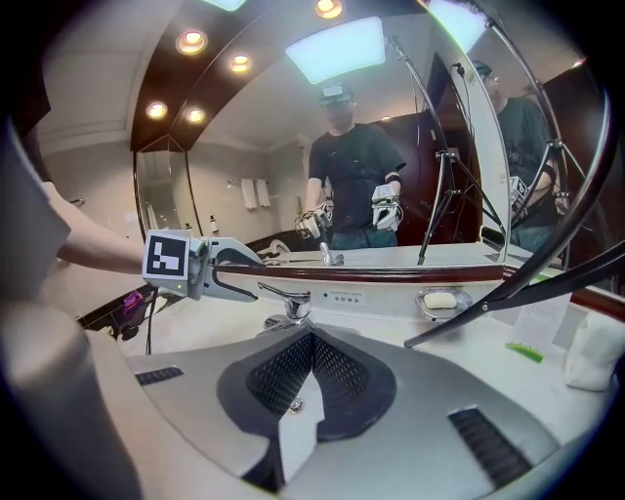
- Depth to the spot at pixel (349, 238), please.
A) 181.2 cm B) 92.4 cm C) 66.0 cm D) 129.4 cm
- B) 92.4 cm
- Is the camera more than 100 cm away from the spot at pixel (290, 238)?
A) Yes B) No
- A) Yes
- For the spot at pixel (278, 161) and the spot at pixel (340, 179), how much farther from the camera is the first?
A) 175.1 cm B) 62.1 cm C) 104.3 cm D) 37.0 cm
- C) 104.3 cm
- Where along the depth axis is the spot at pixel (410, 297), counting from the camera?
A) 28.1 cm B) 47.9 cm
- A) 28.1 cm
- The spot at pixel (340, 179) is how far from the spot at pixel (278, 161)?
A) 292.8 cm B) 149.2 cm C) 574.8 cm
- B) 149.2 cm
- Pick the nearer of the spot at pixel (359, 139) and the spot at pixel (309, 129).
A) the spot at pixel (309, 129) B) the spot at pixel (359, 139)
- B) the spot at pixel (359, 139)
